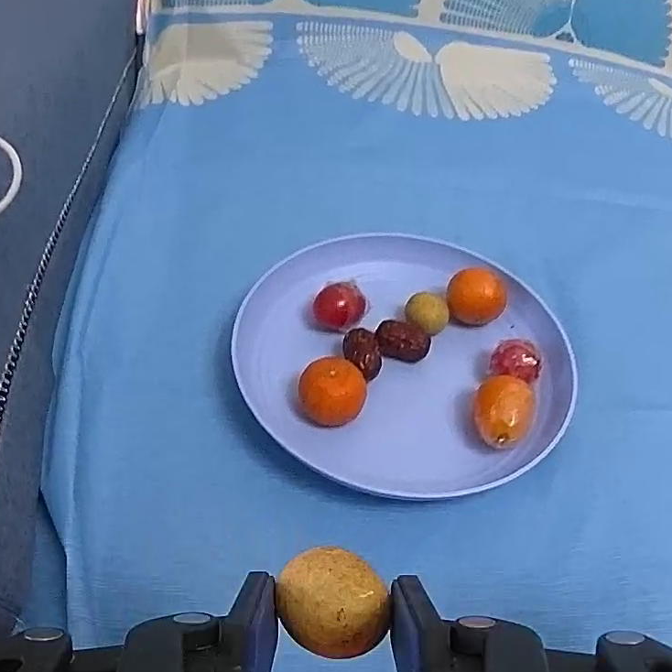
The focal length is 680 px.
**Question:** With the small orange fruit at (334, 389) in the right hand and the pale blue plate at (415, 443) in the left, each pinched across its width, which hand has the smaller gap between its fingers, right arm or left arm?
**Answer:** Right arm.

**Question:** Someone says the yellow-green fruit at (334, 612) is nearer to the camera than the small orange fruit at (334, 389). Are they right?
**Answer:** Yes.

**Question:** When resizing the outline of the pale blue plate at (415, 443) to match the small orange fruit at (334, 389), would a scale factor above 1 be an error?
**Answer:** Yes.

